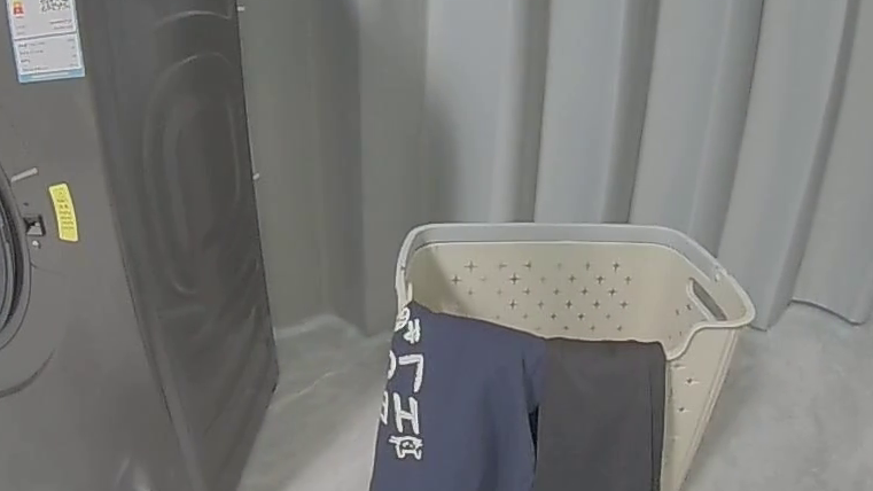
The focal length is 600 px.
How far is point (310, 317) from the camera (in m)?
1.215
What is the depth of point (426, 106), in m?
1.058
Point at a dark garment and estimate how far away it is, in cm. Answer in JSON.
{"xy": [601, 429], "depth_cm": 54.8}
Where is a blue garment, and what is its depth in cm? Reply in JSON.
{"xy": [456, 442], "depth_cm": 55.8}
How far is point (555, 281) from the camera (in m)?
0.809
